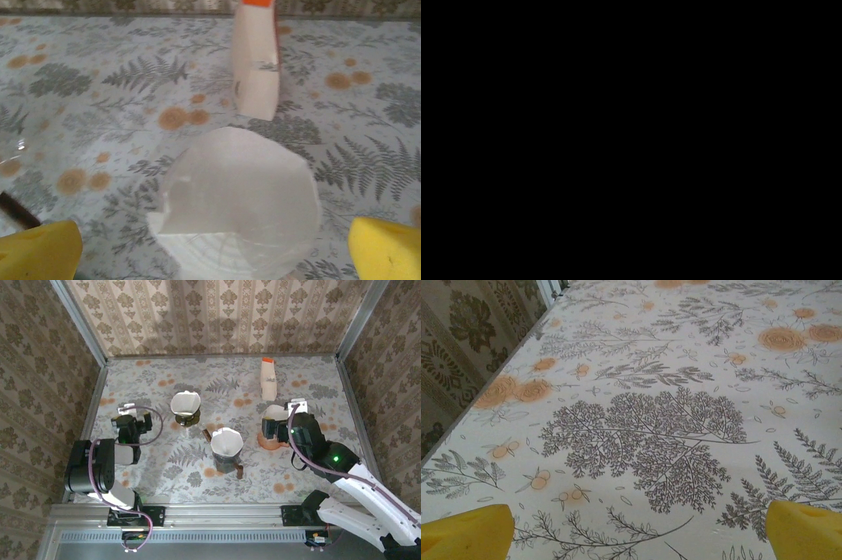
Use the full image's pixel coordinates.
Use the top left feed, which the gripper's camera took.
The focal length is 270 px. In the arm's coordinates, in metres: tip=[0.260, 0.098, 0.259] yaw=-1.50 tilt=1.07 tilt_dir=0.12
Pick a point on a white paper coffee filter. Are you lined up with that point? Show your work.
White paper coffee filter: pixel (244, 199)
Spot straight below the gripper: (225, 270)
Gap right in the image: about 0.016 m
Gap up in the image: about 0.057 m
Image right, in the arm's axes = (cos(yaw), sin(yaw)) = (cos(-1.50), sin(-1.50)) = (0.071, -0.997)
Image up, in the arm's axes = (-sin(yaw), cos(yaw)) = (0.997, 0.071)
Move = gap right * image right + gap up * image up = 0.016 * (0.071, -0.997) + 0.057 * (0.997, 0.071) = (0.058, -0.012) m
Target = tip + move = (0.260, 0.098) + (0.058, -0.012) = (0.318, 0.086) m
Distance to move = sqrt(0.058^2 + (-0.012)^2) = 0.059 m
Lined up (within 0.02 m)? 0.059 >= 0.02, so no
